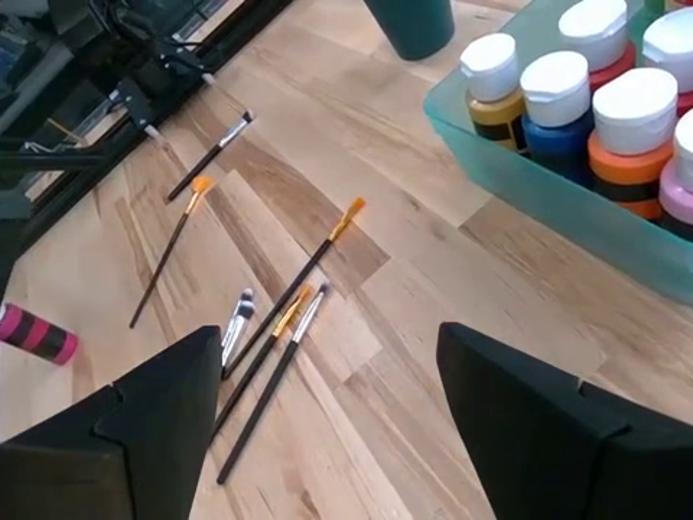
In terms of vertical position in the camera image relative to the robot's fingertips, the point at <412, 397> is further down.
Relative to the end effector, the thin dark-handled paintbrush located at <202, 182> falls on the left.
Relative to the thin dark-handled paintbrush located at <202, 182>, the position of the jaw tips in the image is lower.
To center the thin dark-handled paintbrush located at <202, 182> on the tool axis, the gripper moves 11.0cm to the left and 4.6cm down.
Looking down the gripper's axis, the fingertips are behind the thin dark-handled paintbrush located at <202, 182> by 41.2cm.
